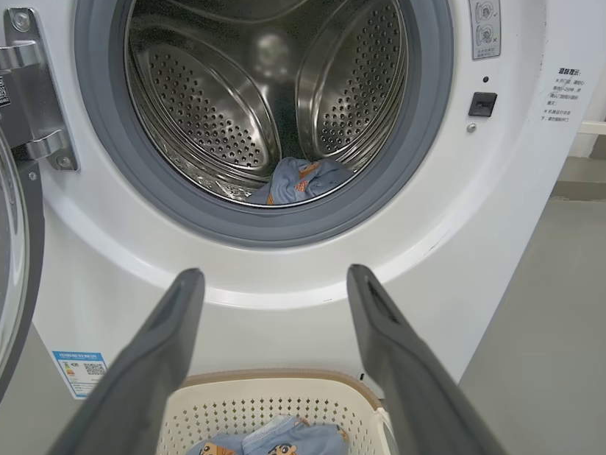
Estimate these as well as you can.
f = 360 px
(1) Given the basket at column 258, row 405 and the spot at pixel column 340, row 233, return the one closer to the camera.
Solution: It's the spot at pixel column 340, row 233.
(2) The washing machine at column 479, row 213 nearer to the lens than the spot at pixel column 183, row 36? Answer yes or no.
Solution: yes
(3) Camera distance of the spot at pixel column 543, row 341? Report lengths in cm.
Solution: It's roughly 70.3cm from the lens.
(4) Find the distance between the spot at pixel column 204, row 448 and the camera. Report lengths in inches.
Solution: It's 16.9in away.
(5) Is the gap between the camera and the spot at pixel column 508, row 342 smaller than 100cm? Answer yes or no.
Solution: yes
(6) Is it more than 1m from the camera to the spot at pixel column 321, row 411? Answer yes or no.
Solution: no
